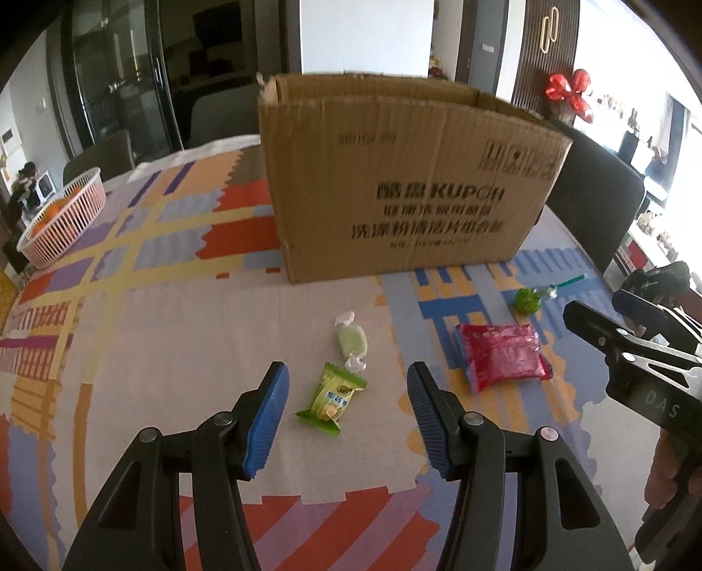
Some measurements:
### How far is the red packet seen at 502,362 located from the open cardboard box seen at 395,185? (in cm) A rough figure will do.
14 cm

### Camera-to-point 130,237 range? (in cm) A rough figure will do.
28 cm

### Determine the distance from the green snack packet seen at 331,402 to the green lollipop seen at 528,300. (in cm) A rough figure will do.
18 cm

### If I drew a straight line from the pale green wrapped candy seen at 351,342 to point 161,239, how long would it be? (in cm) A rough figure will do.
27 cm

